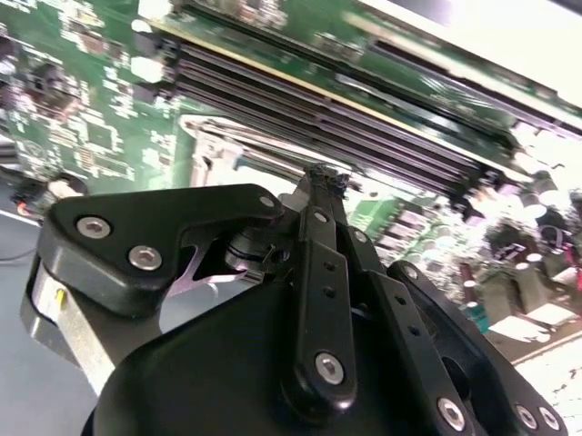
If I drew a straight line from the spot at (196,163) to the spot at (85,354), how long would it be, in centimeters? 12.2 cm
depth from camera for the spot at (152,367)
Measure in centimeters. 5.6 cm
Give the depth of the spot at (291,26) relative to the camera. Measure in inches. 5.1 in
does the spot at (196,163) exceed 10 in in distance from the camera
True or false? false
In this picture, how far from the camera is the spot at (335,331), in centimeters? 7.1 cm
